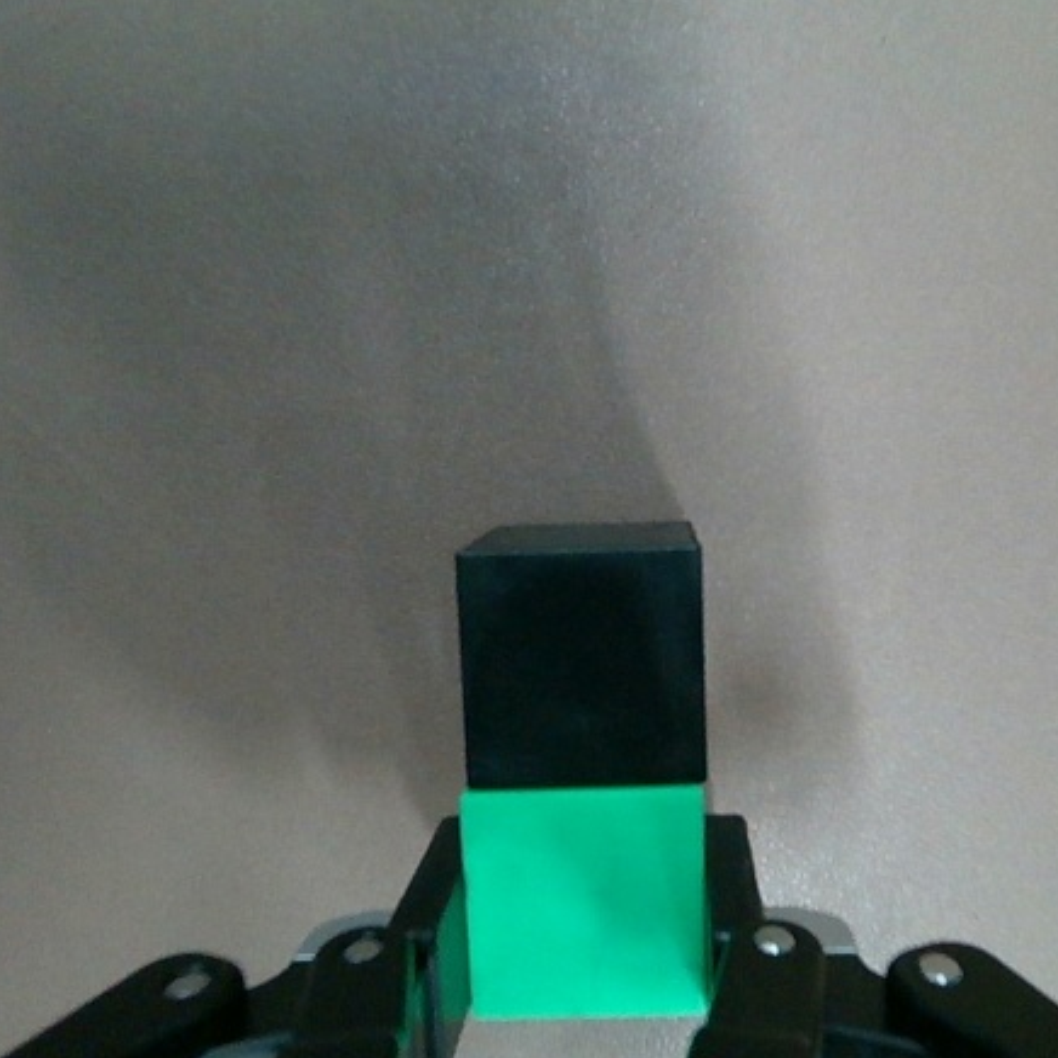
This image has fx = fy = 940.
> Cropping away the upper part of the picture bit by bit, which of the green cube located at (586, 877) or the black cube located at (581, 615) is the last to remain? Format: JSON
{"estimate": "the green cube"}
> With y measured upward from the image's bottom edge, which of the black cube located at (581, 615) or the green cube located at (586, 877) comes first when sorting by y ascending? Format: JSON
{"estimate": "the green cube"}
